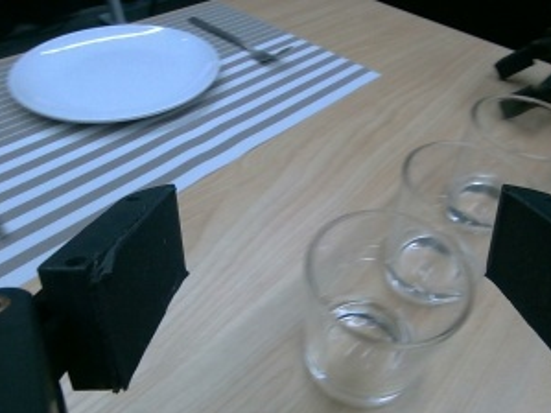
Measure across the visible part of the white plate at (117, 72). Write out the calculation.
Real size ≈ 20.0 cm
Edges: (8, 85), (218, 61)
Apparent size = √((218 − 8)² + (85 − 61)²) = 211 px
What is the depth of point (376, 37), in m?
0.542
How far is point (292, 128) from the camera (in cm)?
38.6
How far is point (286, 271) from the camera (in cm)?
27.4
